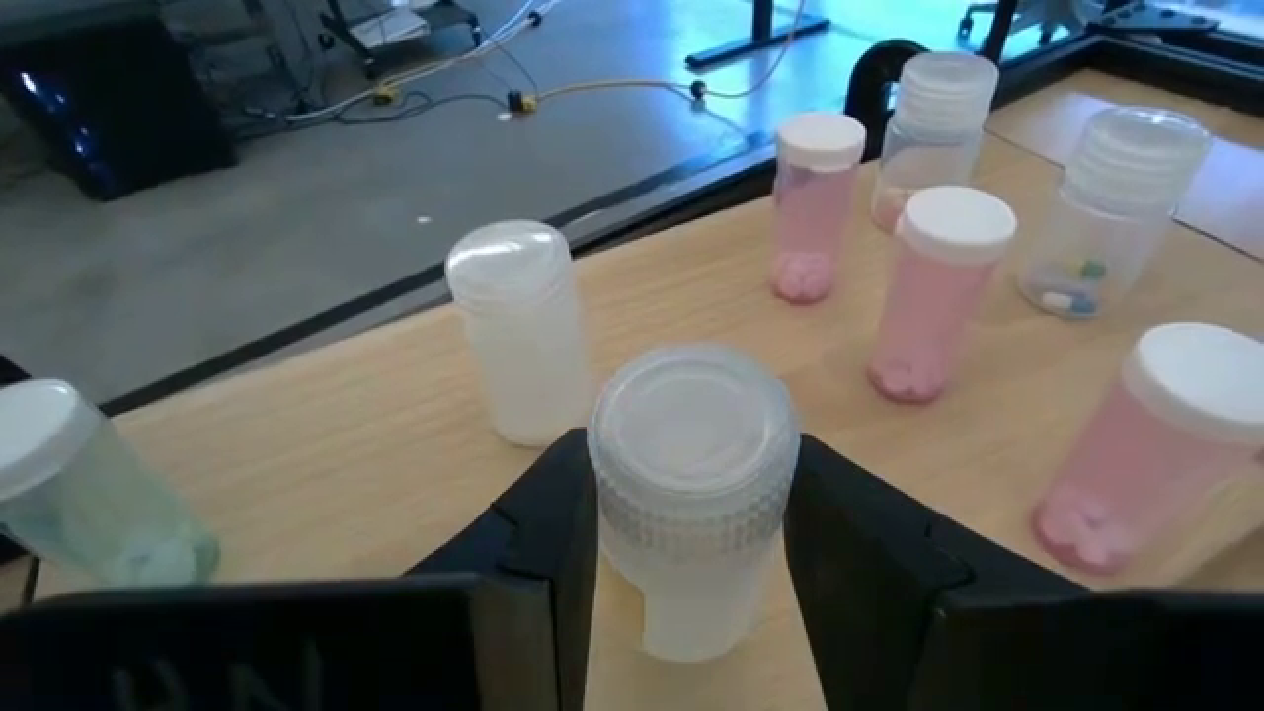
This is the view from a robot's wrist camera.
### In the real world, how wide is the white ribbed cap?
approx. 0.029 meters

### Work out how far the white ribbed cap is from the camera's viewpoint.
approx. 0.085 meters

